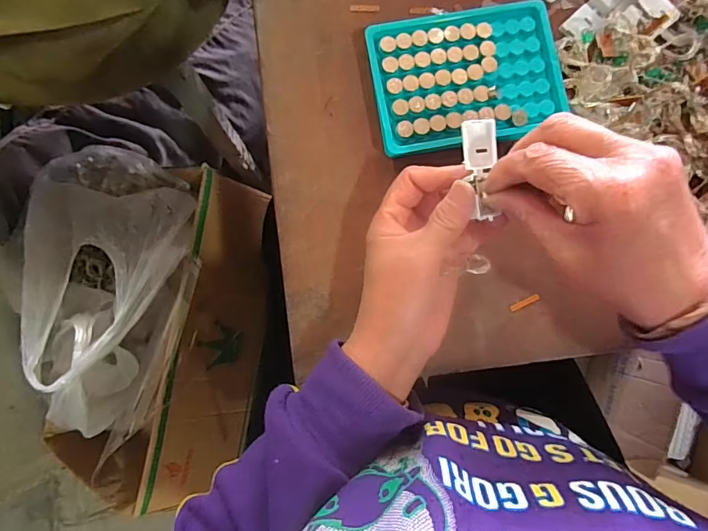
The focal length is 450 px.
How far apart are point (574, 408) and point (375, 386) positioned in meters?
0.35

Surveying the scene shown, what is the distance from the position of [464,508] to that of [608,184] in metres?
0.17

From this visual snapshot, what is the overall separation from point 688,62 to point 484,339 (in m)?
0.23

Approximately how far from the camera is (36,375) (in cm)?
36.3

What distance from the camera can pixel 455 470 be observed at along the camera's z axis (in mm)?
247

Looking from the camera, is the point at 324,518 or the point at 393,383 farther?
the point at 393,383

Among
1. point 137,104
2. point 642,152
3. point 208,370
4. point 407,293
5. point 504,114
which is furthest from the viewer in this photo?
point 137,104

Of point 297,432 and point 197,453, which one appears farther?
point 197,453

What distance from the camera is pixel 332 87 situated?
13.28 inches

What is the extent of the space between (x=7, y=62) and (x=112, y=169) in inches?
7.75

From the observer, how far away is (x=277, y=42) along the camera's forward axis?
340mm

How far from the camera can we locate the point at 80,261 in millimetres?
599

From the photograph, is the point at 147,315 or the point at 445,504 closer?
the point at 445,504

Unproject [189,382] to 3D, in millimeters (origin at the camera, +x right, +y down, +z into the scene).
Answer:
(-201, 142, 551)

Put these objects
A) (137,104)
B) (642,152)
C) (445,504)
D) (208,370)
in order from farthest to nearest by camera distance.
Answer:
(137,104) → (208,370) → (445,504) → (642,152)

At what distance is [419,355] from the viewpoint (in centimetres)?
27.9

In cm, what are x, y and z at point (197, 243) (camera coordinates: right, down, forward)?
(-19.2, -2.7, 55.6)

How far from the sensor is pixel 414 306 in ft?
0.87

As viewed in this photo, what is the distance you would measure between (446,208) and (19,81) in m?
0.47

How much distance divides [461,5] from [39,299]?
0.44 m

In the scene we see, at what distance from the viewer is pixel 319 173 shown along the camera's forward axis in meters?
0.33

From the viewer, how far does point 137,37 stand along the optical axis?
40.7 centimetres

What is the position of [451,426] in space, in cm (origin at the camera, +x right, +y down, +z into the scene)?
(6.2, 10.2, 28.6)
